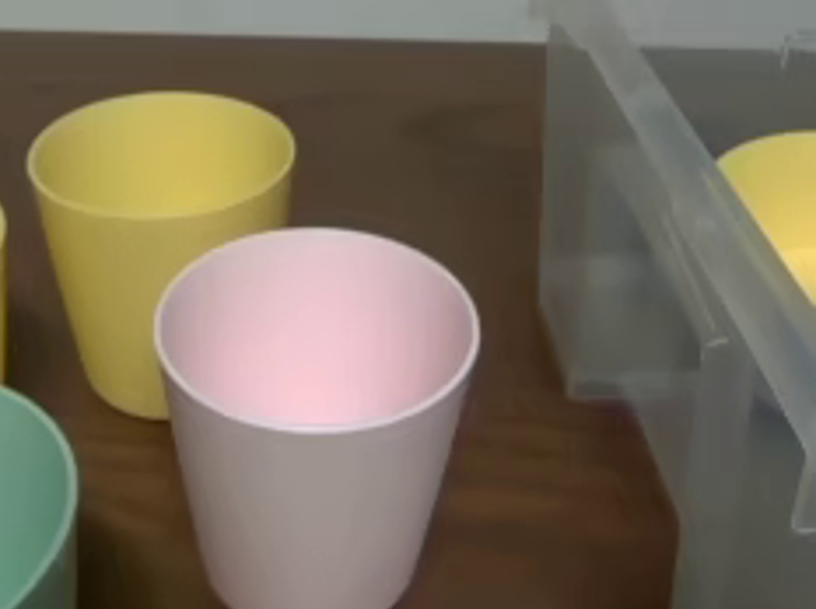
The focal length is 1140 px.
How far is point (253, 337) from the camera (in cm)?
30.3
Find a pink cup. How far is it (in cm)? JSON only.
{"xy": [316, 316], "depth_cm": 30.4}
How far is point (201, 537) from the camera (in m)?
0.279
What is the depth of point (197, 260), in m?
0.282
